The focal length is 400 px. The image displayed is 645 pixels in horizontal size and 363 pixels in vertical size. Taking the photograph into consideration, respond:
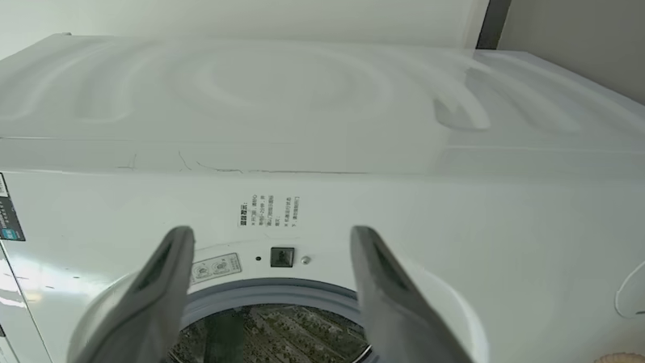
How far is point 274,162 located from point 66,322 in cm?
26.5

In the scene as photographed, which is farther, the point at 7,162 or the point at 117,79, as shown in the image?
the point at 117,79

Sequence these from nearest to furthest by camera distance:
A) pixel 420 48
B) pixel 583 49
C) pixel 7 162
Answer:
1. pixel 7 162
2. pixel 583 49
3. pixel 420 48

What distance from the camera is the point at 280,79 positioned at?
1.719 feet

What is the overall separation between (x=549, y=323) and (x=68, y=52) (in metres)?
0.71

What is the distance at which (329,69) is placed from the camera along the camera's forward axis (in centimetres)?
60.2

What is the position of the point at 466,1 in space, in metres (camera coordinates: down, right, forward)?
(-0.359, 0.284, 0.868)

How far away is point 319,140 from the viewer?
363mm

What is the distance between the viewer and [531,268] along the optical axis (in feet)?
1.29

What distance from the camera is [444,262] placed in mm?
373

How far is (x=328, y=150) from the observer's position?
1.127 ft

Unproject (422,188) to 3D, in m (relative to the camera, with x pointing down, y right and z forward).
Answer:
(0.006, 0.077, 0.329)

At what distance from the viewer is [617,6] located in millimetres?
633

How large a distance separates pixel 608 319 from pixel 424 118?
0.30m

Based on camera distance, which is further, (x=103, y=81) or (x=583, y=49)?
(x=583, y=49)

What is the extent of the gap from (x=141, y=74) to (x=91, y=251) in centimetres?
26.1

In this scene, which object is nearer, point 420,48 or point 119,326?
point 119,326

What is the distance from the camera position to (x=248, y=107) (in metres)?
0.42

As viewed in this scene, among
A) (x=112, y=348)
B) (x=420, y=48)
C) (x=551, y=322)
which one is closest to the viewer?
(x=112, y=348)

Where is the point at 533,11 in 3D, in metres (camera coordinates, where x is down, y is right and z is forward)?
(-0.314, 0.387, 0.816)

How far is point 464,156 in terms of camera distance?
1.184ft

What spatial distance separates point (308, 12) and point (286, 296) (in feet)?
2.05

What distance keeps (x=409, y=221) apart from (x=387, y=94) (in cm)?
20.9
